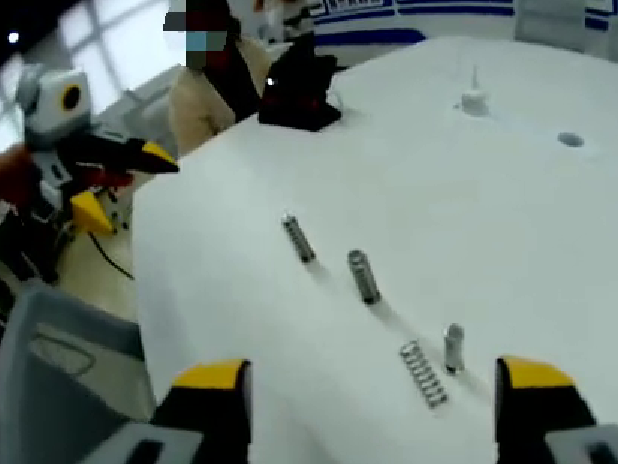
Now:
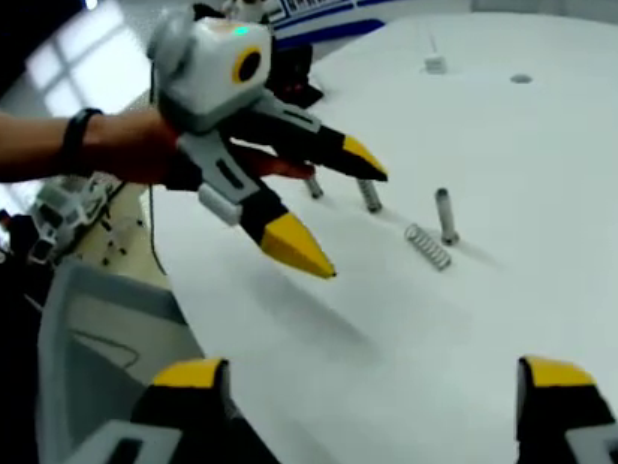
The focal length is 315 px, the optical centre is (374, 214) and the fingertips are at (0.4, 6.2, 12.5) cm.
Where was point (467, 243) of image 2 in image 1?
[471, 375]
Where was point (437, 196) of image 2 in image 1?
[449, 332]
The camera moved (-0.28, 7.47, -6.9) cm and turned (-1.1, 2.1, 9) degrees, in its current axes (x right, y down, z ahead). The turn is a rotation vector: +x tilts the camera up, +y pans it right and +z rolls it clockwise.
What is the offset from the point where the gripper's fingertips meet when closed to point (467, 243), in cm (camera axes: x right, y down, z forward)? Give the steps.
Same point in image 1: (471, 375)
Lens distortion: too large to triangulate
Estimated depth ≈ 27.3 cm
Right of the camera ≈ 8.3 cm
Down from the camera ≈ 2.5 cm
From the fingertips = (right, down, depth) - fingertips = (8.3, 2.5, 27.3) - (0.4, 6.2, 12.5) = (7.9, -3.7, 14.8) cm
Between the fingers? no
